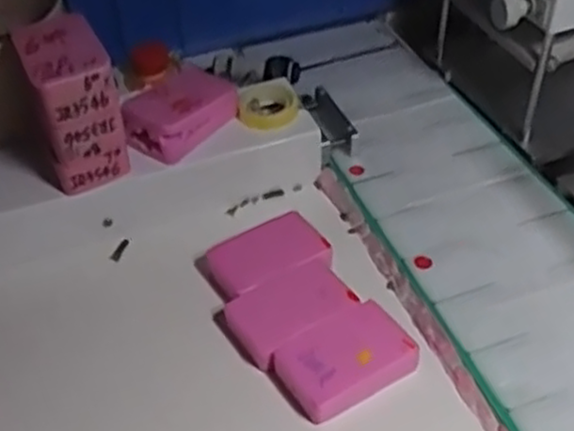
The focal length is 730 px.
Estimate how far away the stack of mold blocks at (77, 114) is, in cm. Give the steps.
Opposite edges: (53, 17), (101, 185)
True span ~ 10.6 cm
Apparent span = sqrt((101 - 53)**2 + (185 - 17)**2) = 175 px
Distance = focal length * true span / apparent span = 730 * 10.6 / 175 = 44.2 cm
